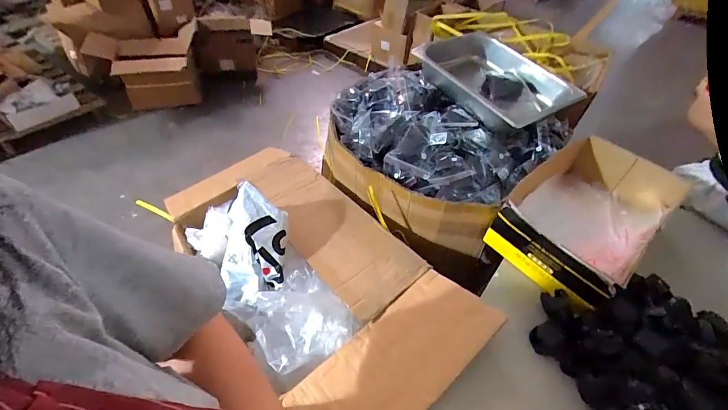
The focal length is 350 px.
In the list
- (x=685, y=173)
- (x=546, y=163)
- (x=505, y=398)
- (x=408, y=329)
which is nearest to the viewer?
(x=505, y=398)

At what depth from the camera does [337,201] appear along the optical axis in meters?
0.775

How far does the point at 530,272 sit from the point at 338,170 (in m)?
0.469

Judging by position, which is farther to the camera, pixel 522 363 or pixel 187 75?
pixel 187 75

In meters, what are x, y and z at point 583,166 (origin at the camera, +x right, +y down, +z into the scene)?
(0.497, -0.087, 0.798)

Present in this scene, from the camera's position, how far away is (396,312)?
1.950ft

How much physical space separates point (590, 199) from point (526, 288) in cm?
28.2

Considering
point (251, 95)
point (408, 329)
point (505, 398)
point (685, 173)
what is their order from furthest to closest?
point (251, 95) → point (685, 173) → point (408, 329) → point (505, 398)

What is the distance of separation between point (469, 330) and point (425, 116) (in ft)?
1.570

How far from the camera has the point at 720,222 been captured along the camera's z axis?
2.439ft

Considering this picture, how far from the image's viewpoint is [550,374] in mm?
506

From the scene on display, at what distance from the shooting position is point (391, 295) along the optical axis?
61.3 cm

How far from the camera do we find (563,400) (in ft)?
1.597

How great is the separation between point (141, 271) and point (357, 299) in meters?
0.388

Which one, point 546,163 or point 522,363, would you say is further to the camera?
point 546,163

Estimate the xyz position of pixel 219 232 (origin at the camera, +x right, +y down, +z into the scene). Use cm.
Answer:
(-32.6, 6.3, 79.8)

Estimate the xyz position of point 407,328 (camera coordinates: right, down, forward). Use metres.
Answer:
(0.069, 0.197, 0.561)

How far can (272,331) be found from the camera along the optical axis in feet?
2.094

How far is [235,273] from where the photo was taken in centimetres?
69.0

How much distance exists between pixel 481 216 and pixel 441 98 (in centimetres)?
32.1

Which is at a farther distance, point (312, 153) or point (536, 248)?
point (312, 153)

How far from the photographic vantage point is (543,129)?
0.780m

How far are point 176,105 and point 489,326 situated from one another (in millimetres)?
2445
